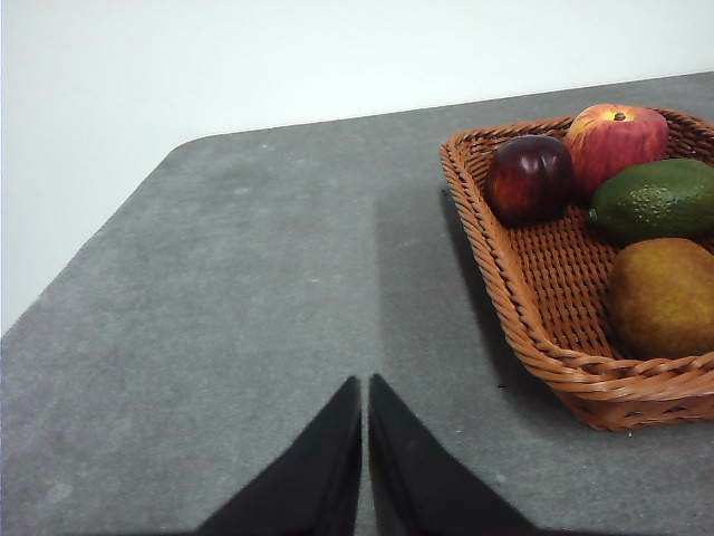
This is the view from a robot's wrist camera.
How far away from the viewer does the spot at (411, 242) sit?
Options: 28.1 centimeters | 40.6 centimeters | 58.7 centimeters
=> 40.6 centimeters
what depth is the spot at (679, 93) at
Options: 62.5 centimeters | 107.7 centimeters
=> 62.5 centimeters
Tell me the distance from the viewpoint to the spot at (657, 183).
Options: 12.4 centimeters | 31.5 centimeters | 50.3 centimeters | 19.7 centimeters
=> 31.5 centimeters
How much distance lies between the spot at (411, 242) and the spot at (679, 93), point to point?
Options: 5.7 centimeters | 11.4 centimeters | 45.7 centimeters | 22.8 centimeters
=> 45.7 centimeters
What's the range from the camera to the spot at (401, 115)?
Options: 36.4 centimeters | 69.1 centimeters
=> 69.1 centimeters
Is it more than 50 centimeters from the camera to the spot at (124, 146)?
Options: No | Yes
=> Yes
